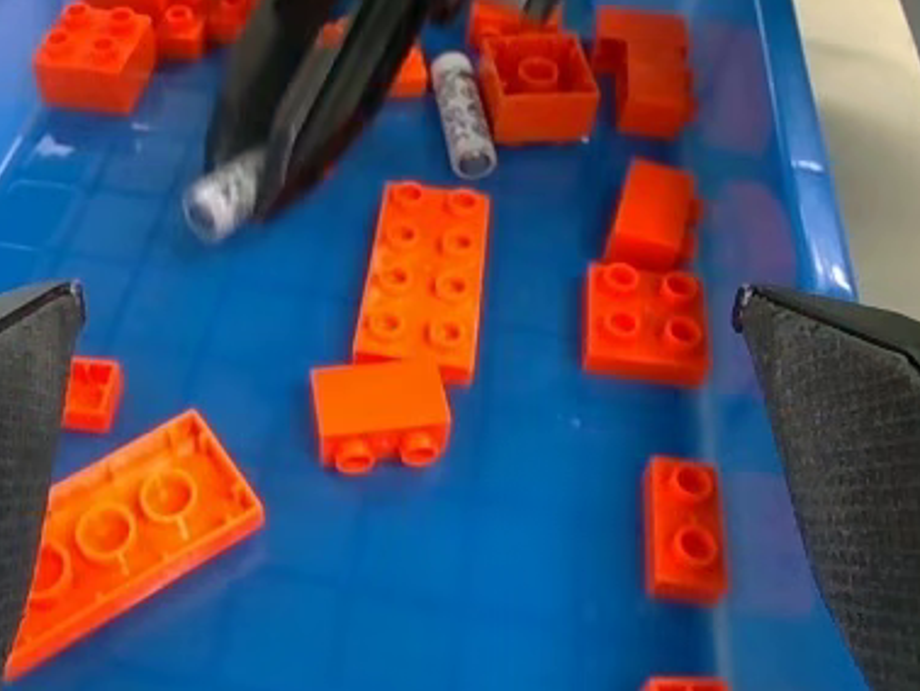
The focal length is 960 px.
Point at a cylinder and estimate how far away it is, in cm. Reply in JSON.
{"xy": [217, 203], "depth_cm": 25.1}
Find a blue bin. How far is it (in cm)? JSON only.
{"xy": [434, 641], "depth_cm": 20.2}
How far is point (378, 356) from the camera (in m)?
0.24
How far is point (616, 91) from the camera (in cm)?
31.0
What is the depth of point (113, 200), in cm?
28.5
